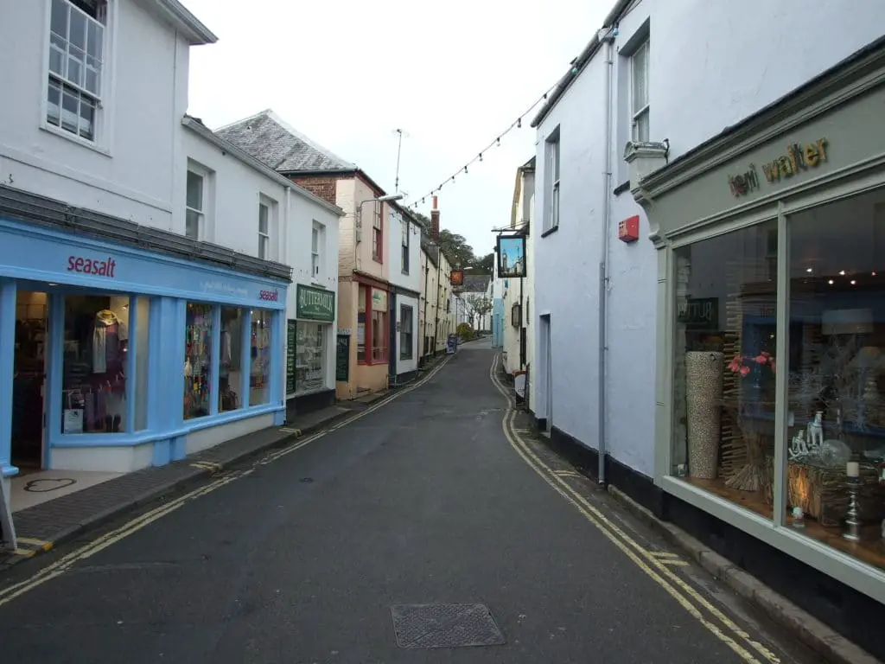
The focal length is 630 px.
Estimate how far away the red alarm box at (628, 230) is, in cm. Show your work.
Edges: (629, 216), (629, 243)
True size ~ 33.6 cm
Apparent size = 243 - 216 = 27 px
Depth = focal length * true size / apparent size = 630 * 33.6 / 27 = 784.0 cm
